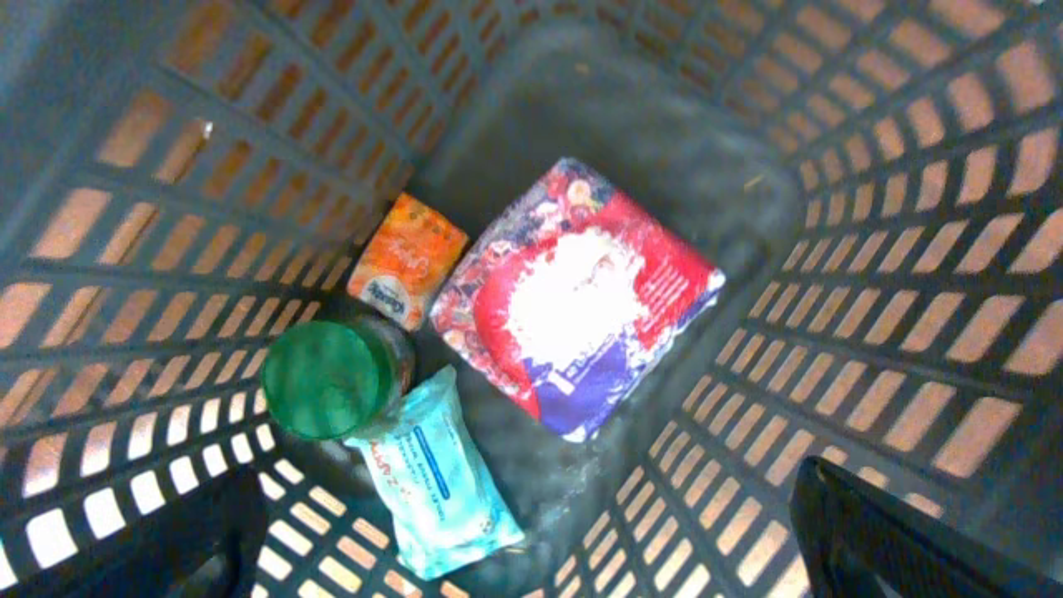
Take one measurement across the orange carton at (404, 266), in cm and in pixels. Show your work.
Physical size ≈ 7.3 cm
Opposite edges: (378, 310), (436, 213)
Apparent size = √((436 - 378)² + (310 - 213)²) = 113 px
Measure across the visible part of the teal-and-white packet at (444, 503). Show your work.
Physical size ≈ 10.9 cm
Opposite edges: (402, 411), (471, 562)
Apparent size = √((471 - 402)² + (562 - 411)²) = 166 px
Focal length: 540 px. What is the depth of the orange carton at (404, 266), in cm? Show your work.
Distance = focal length · physical size / apparent size = 540 · 7.3 / 113 = 34.9 cm
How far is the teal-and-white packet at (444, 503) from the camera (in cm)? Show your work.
Distance = focal length · physical size / apparent size = 540 · 10.9 / 166 = 35.5 cm
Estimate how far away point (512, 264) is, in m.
0.317
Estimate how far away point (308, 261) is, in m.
0.313
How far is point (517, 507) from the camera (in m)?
0.374
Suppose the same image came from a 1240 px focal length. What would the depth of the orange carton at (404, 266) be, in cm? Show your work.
Distance = focal length · physical size / apparent size = 1240 · 7.3 / 113 = 80.1 cm
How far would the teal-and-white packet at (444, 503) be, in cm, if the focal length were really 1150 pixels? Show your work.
Distance = focal length · physical size / apparent size = 1150 · 10.9 / 166 = 75.5 cm
